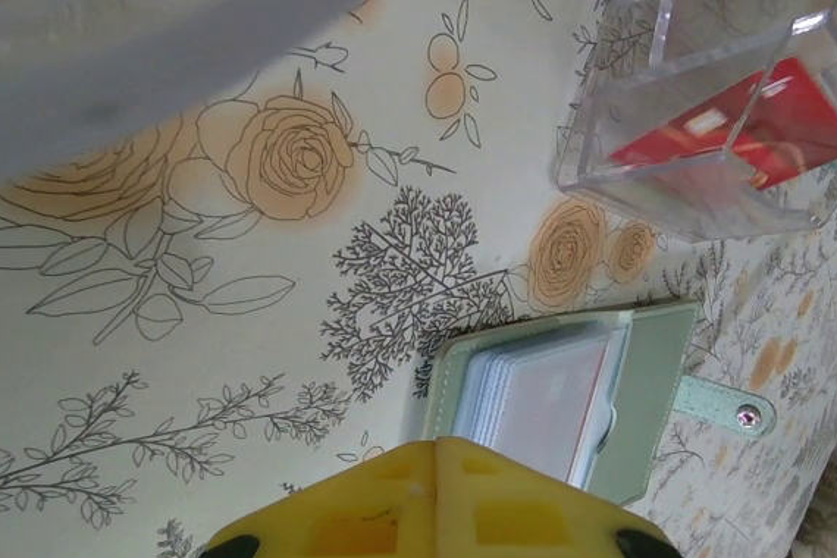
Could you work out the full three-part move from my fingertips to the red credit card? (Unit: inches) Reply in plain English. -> The hand-frame displacement from the fingertips to the red credit card is 4.3 inches to the right, 1.2 inches up and 4.0 inches forward.
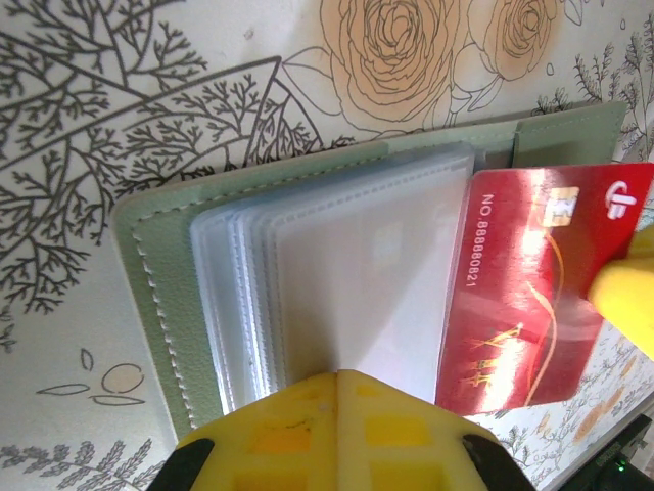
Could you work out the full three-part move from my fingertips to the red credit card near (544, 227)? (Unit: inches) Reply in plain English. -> The hand-frame displacement from the fingertips to the red credit card is 2.2 inches to the right, 1.2 inches up and 1.1 inches forward.
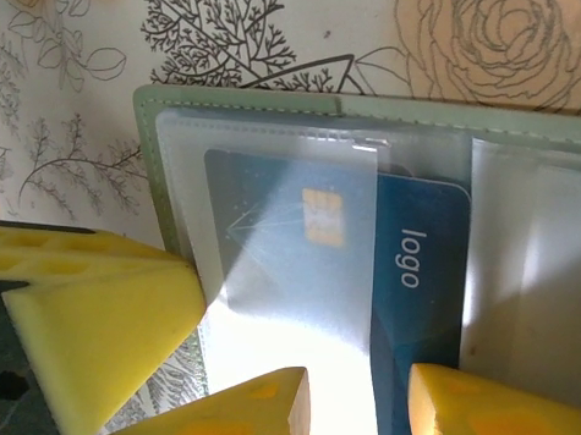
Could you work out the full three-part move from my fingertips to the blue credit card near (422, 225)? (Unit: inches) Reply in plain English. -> The hand-frame displacement from the fingertips to the blue credit card near (422, 225) is 0.4 inches to the right, 1.4 inches up and 0.0 inches back.
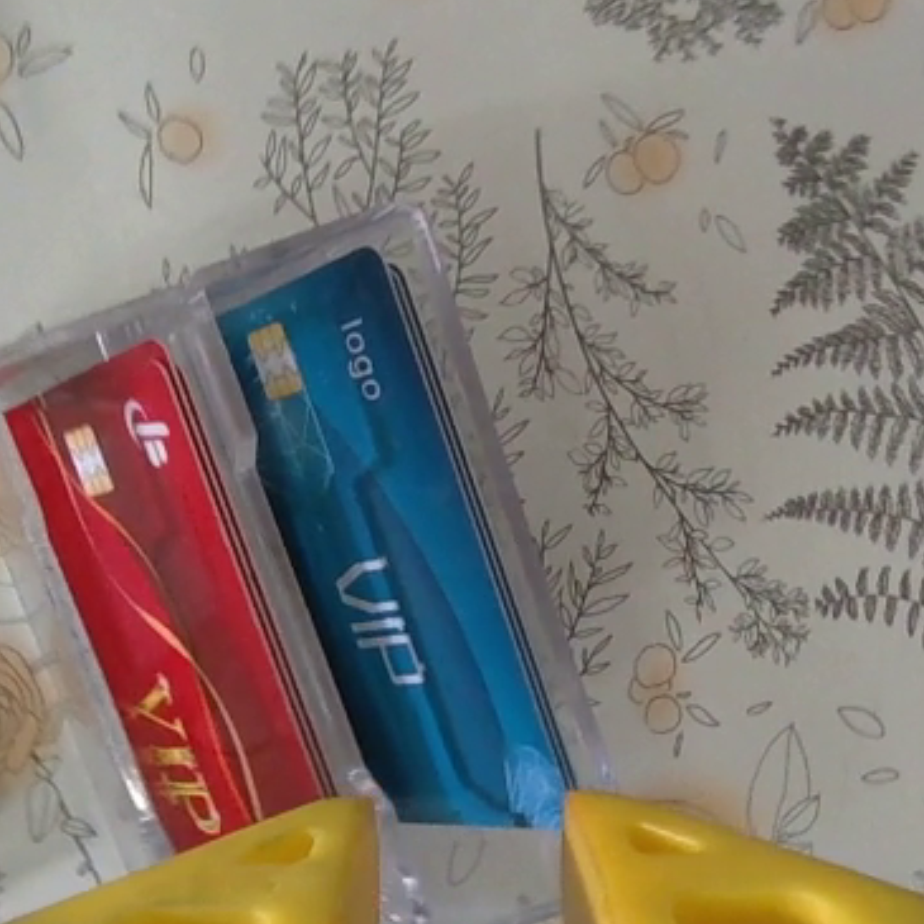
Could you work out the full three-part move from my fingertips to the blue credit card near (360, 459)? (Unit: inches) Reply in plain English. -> The hand-frame displacement from the fingertips to the blue credit card near (360, 459) is 0.6 inches to the left, 0.5 inches up and 2.3 inches forward.
